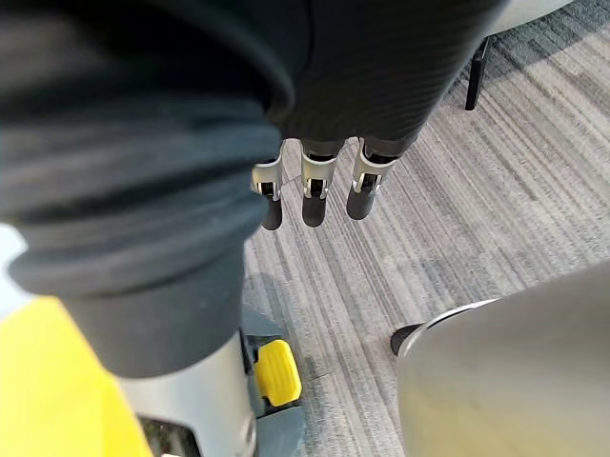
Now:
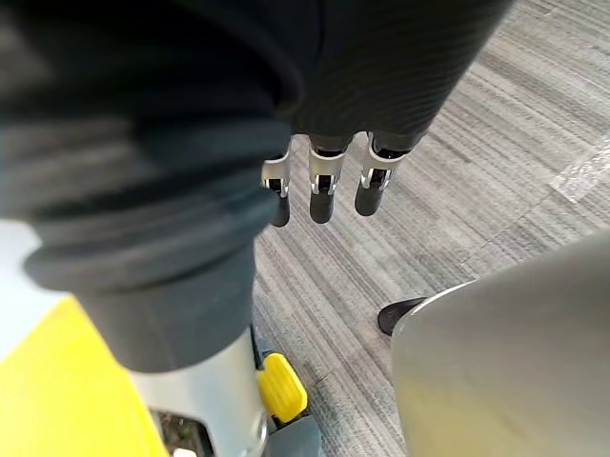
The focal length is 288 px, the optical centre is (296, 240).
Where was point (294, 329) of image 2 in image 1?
[304, 322]
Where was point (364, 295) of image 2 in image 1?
[381, 310]
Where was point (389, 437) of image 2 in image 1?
[368, 450]
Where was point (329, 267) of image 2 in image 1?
[354, 271]
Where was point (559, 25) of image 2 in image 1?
out of view
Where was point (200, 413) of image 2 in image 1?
moved
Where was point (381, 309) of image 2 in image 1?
[395, 329]
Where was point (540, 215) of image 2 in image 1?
hidden
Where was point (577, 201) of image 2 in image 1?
out of view
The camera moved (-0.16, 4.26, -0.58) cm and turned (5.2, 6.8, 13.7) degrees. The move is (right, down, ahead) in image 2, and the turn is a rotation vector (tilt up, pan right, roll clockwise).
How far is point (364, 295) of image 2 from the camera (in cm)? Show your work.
In image 1: (381, 310)
Lens distortion: small
Without the rotation = (381, 310) rotated by (-5.2, -6.8, -13.7) degrees = (364, 317)
Shift in y = 317 - 295 = 22 px
Pixels from centre = 317 - 240 = 77 px
Depth = (focal length * move down - pixels from centre * move ahead) / shift = (288 * 4.26 - 77 * (-0.58)) / 22 = (1226.88 - (-44.66)) / 22 = 1271.54 / 22 = 57.8 cm
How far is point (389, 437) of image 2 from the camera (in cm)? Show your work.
In image 1: (368, 450)
Lens distortion: small
Without the rotation = (368, 450) rotated by (-5.2, -6.8, -13.7) degrees = (389, 464)
Shift in y = 464 - 437 = 27 px
Pixels from centre = 464 - 240 = 224 px
Depth = (focal length * move down - pixels from centre * move ahead) / shift = (288 * 4.26 - 224 * (-0.58)) / 27 = (1226.88 - (-129.92)) / 27 = 1356.8 / 27 = 50.3 cm
